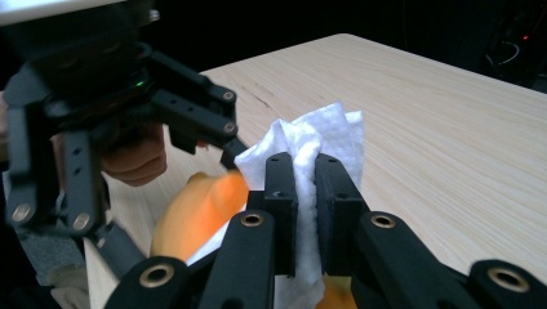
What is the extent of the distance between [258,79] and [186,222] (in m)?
0.42

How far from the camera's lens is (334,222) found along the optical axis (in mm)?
72

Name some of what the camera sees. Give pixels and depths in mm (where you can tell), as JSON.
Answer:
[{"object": "wipe", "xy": [323, 138]}, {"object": "toy", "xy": [199, 209], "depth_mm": 120}]

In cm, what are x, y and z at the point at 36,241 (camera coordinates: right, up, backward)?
(-91.6, -33.8, -107.9)

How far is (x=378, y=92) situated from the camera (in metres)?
0.44

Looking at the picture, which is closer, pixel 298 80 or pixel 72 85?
pixel 72 85

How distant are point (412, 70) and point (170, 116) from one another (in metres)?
0.48

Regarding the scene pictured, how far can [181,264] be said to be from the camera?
0.185 ft

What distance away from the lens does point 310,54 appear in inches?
22.98

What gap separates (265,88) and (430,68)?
29.8 centimetres

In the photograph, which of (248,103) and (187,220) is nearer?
(187,220)

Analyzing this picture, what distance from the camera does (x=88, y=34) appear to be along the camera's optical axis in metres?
0.12

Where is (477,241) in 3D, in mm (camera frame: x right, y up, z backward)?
(169, -72, -230)

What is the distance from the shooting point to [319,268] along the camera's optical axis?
82 millimetres

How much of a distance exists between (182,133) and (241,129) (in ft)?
0.73

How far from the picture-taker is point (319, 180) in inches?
3.52

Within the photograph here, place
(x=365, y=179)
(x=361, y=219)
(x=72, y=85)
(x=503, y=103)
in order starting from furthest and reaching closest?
(x=503, y=103) > (x=365, y=179) > (x=72, y=85) > (x=361, y=219)

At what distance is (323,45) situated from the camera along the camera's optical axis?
626 mm
